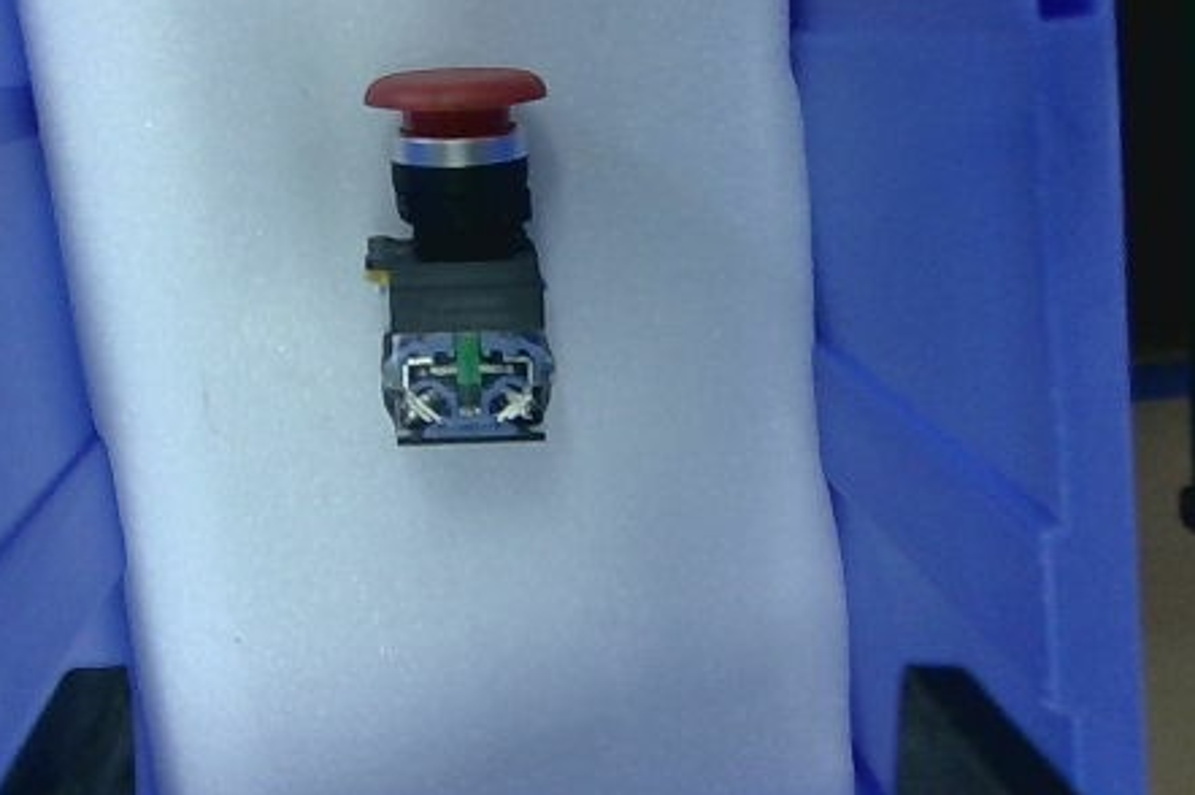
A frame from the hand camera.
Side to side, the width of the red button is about 14 mm.
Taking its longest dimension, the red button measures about 33 mm.
